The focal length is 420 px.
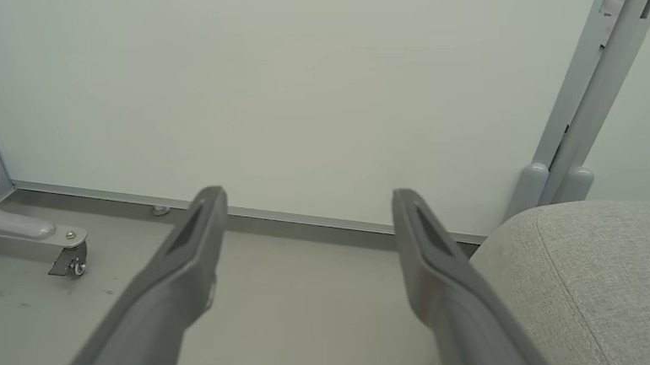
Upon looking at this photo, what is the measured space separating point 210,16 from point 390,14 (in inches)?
9.99

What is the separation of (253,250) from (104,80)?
1.308 ft

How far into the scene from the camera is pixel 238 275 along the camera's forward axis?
0.733m

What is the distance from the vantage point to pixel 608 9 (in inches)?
21.36

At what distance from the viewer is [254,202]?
29.70 inches

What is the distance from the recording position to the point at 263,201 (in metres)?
0.752

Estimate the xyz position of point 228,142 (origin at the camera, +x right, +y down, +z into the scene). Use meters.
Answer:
(-0.164, -0.067, 0.688)

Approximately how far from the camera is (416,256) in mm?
89

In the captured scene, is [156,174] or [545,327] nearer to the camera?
[545,327]

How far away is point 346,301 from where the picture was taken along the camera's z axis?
2.319ft

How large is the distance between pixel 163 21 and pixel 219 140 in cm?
20.5

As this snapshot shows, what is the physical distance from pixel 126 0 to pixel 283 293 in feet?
1.714

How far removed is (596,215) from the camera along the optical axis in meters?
0.384

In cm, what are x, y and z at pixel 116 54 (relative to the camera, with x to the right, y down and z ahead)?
(-32.5, -20.0, 61.3)

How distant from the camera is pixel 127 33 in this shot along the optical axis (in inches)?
23.36

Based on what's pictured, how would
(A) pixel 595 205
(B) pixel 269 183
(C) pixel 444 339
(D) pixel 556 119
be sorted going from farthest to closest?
(B) pixel 269 183
(D) pixel 556 119
(A) pixel 595 205
(C) pixel 444 339

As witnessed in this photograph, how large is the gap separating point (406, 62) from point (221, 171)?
1.177 ft

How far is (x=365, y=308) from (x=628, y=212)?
414 mm

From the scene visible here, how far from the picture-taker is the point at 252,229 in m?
0.834

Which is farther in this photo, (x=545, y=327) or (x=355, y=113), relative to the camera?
(x=355, y=113)

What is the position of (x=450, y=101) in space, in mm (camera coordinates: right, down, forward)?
(184, -120, 621)

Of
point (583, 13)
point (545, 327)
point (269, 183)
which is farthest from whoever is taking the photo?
point (269, 183)
